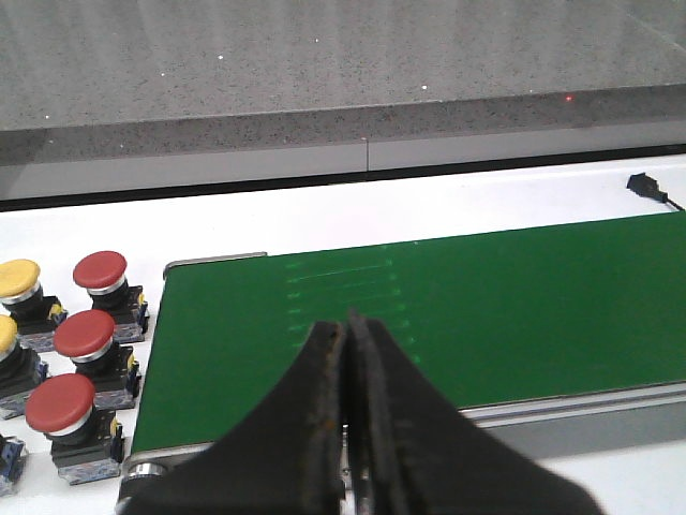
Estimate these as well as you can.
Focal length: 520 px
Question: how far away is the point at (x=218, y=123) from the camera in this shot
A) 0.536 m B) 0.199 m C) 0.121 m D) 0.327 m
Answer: A) 0.536 m

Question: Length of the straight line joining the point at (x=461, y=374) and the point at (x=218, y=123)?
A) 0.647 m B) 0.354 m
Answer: B) 0.354 m

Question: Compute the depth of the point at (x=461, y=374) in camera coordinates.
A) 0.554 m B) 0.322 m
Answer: B) 0.322 m

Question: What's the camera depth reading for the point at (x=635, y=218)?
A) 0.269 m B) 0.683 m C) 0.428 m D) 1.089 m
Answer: C) 0.428 m

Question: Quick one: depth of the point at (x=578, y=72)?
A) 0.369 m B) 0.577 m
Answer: B) 0.577 m

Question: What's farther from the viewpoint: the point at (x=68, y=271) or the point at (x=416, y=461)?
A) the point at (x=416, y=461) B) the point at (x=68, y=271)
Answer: B) the point at (x=68, y=271)

